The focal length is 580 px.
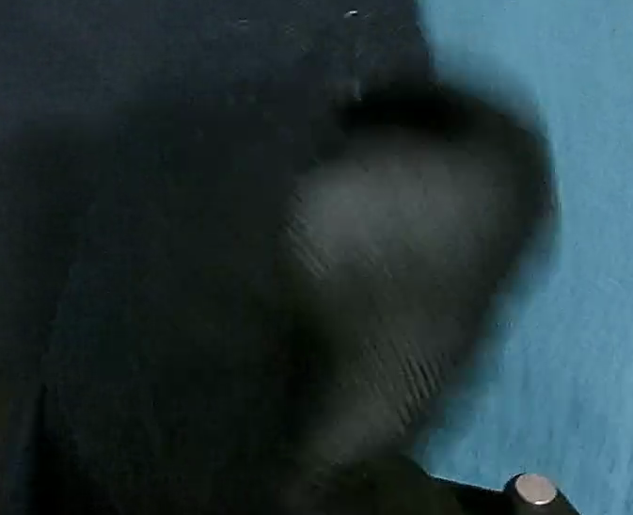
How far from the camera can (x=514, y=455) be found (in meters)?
0.182

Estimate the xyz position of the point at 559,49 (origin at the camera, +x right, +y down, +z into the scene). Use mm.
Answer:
(114, -86, 234)

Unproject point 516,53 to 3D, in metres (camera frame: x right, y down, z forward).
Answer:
(0.092, -0.084, 0.234)

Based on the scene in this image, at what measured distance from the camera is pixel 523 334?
19.6 centimetres

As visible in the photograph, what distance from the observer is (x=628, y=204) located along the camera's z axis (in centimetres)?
20.9

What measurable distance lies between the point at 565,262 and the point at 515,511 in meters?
0.145

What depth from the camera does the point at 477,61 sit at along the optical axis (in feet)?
0.766

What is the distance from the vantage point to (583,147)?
217 mm

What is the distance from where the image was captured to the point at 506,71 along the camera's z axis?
0.231 m

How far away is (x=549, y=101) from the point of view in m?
0.226

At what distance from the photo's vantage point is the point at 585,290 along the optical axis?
19.9cm

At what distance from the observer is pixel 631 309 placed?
19.5cm

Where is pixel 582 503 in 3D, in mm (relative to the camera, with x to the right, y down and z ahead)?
(98, 84, 174)
